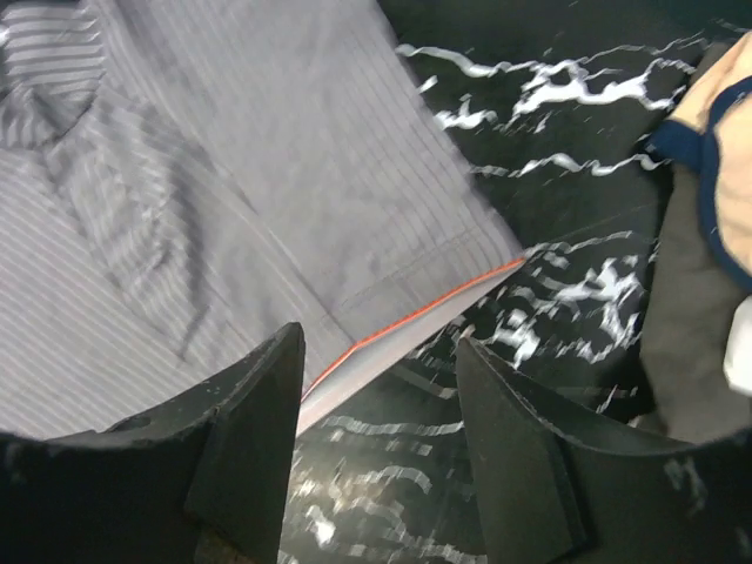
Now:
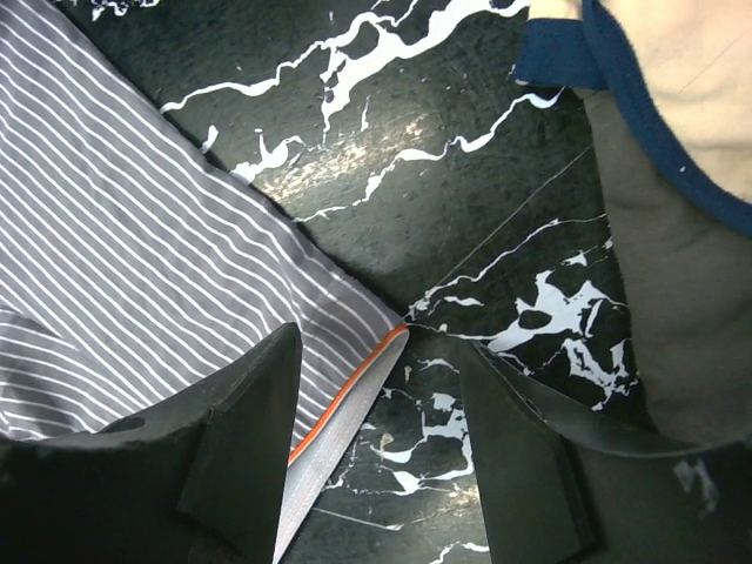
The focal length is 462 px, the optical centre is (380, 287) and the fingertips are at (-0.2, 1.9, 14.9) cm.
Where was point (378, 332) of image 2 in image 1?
[501, 259]
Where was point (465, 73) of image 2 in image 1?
[614, 127]
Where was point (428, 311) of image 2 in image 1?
[534, 256]
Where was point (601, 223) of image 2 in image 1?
[653, 243]
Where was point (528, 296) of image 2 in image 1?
[597, 269]
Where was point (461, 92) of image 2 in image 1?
[607, 136]
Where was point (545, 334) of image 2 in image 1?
[596, 295]
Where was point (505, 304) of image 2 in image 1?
[581, 269]
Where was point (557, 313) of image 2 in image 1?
[609, 284]
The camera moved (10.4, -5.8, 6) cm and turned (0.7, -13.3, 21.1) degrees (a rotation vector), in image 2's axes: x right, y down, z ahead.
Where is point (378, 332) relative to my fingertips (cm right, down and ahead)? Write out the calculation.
Same point in image 1: (501, 259)
Lens distortion: small
With the camera's turn undone = (501, 259) rotated by (-0.7, 13.3, -21.1) degrees = (603, 196)
Parallax in x = 603 − 378 = 225 px
Pixels from centre = 603 − 380 = 223 px
Depth = (focal length × move right − pixels from centre × move ahead) / parallax = (462 × 10.4 − 223 × 6) / 225 = (4804.8 − 1338) / 225 = 3466.8 / 225 = 15.4 cm
Right of the camera = (x − centre x) × depth / focal length = (378 − 380) × 15.4 / 462 = -0.1 cm
Down from the camera = (y − centre y) × depth / focal length = (332 − 287) × 15.4 / 462 = 1.5 cm
Offset = (right, down, depth) − fingertips = (-0.1, 1.5, 15.4) − (-0.2, 1.9, 14.9) = (0.1, -0.4, 0.5) cm
Between the fingers? maybe
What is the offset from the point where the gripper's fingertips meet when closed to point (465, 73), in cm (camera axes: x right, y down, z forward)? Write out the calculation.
Same point in image 1: (614, 127)
Lens distortion: small
With the camera's turn undone = (614, 127) rotated by (-0.7, 13.3, -21.1) degrees = (676, 6)
Parallax in x = 676 − 465 = 211 px
Pixels from centre = 676 − 380 = 296 px
Depth = (focal length × move right − pixels from centre × move ahead) / parallax = (462 × 10.4 − 296 × 6) / 211 = (4804.8 − 1776) / 211 = 3028.8 / 211 = 14.4 cm
Right of the camera = (x − centre x) × depth / focal length = (465 − 380) × 14.4 / 462 = 2.6 cm
Down from the camera = (y − centre y) × depth / focal length = (73 − 287) × 14.4 / 462 = -6.7 cm
Offset = (right, down, depth) − fingertips = (2.6, -6.7, 14.4) − (-0.2, 1.9, 14.9) = (2.8, -8.6, -0.5) cm
Between the fingers? no
